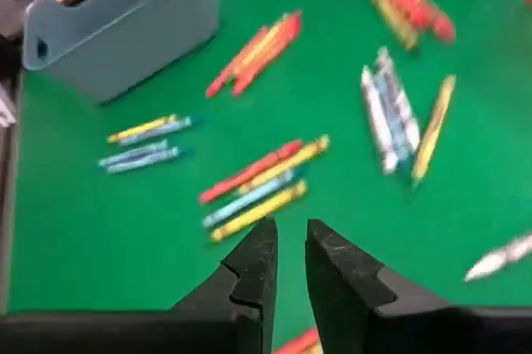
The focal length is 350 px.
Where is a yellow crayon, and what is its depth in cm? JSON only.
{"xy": [295, 191], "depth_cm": 25.9}
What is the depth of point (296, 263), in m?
0.241
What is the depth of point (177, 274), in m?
0.271
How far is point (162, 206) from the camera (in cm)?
30.7
